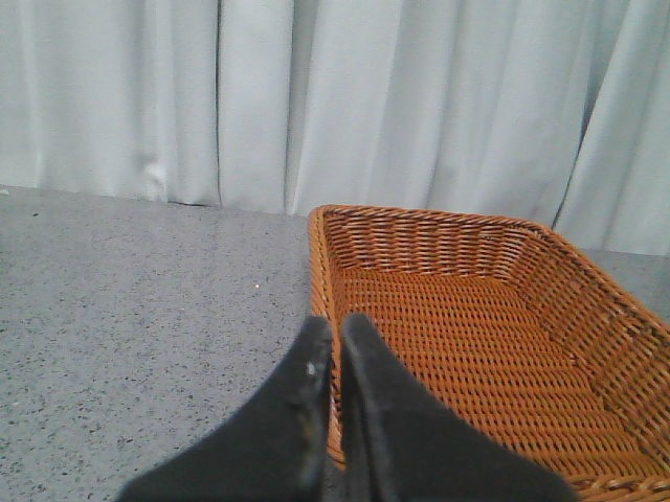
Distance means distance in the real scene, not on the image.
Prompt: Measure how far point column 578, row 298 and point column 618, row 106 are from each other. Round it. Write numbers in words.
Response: thirty centimetres

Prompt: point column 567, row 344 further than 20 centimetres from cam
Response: yes

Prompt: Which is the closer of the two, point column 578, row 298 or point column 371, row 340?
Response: point column 371, row 340

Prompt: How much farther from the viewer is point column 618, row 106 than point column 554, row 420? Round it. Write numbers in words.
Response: twenty-seven centimetres

